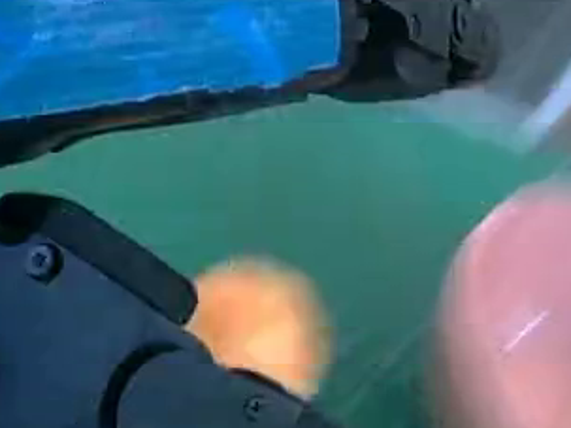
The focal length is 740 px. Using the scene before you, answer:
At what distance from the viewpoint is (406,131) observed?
0.519m

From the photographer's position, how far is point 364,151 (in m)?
0.493

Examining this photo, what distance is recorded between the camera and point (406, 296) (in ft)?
1.394

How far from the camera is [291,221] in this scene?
435 mm

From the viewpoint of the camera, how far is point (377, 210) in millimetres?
462

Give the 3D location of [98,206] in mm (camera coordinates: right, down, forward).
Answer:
(-98, -4, 403)

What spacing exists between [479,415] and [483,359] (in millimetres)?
22

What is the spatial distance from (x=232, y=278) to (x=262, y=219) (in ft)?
0.298

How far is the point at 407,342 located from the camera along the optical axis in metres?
0.405

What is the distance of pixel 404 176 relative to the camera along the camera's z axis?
1.605 ft

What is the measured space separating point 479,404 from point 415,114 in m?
0.294

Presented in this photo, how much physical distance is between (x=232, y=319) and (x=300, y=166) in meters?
0.166

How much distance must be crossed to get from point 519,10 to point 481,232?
1.140 m

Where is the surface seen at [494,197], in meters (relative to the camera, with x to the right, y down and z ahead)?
(0.145, -0.012, 0.502)

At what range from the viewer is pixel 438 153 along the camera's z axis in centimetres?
51.3

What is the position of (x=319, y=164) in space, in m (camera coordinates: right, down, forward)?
(0.022, -0.032, 0.473)

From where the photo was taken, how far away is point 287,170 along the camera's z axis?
1.513 feet
